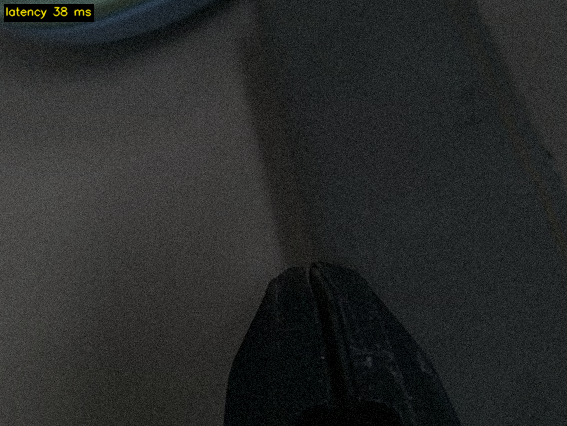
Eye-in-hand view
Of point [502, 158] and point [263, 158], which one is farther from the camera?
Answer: Given point [263, 158] and point [502, 158], the farther one from the lens is point [263, 158].
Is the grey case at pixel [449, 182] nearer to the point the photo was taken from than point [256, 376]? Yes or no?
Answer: No.
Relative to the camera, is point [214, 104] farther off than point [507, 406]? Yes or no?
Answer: Yes.
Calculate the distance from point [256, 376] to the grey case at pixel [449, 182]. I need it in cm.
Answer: The straight-line distance between point [256, 376] and the grey case at pixel [449, 182] is 6.7 cm.
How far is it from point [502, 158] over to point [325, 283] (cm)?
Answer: The estimated distance from point [325, 283] to point [502, 158] is 5.3 cm.
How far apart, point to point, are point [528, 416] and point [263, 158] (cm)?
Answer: The distance from point [528, 416] to point [263, 158] is 9.2 cm.
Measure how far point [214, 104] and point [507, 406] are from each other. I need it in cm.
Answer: The segment joining point [214, 104] and point [507, 406] has a length of 11.7 cm.
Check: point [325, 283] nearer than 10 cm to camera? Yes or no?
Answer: Yes.
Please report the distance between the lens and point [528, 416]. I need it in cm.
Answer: The z-distance from the camera to point [528, 416] is 8.6 cm.
